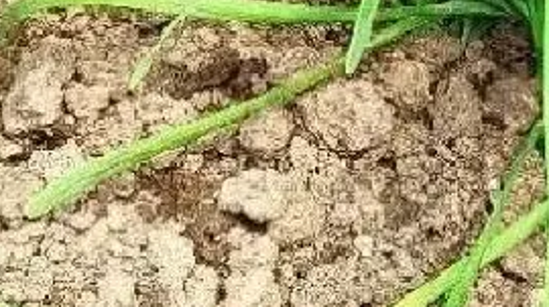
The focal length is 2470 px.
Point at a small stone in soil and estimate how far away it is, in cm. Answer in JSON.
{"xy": [348, 116], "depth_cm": 70.3}
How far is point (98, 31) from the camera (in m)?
0.707
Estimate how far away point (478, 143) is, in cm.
70.7
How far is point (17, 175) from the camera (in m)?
0.676
